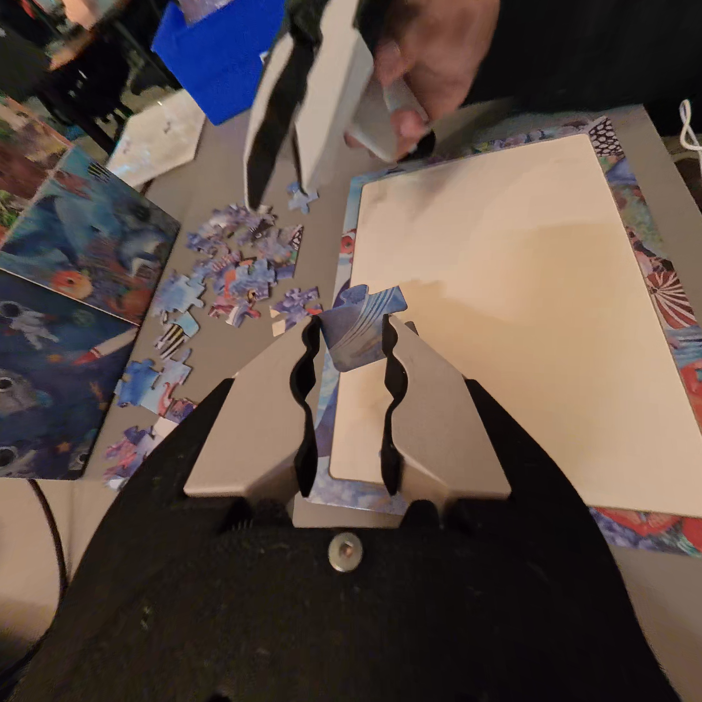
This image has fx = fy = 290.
Query: Camera-wise, point (40, 237) or point (256, 156), which is closer?
Result: point (256, 156)
Query: how much behind point (28, 689) is point (327, 482)
Use metres. Leave out the unit.
Result: 0.145
Query: How far away from the viewer does point (0, 206) sit? Use metres. Leave out the unit.
Result: 0.241
Query: Of point (448, 492) and point (615, 176), which lies nearer to the camera?
Result: point (448, 492)
